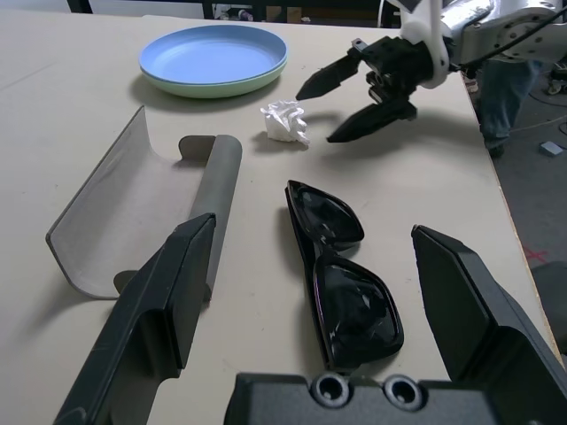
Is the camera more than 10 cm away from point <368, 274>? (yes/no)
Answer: Yes
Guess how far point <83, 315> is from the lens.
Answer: 20.8 cm
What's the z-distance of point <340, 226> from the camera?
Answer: 25.2 cm
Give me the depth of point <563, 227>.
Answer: 137.0 cm
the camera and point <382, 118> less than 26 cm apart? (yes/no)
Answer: No
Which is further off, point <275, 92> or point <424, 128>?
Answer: Point <275, 92>
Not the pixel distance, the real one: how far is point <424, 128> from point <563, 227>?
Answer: 138.9 cm
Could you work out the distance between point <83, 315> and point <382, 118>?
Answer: 28.7 cm
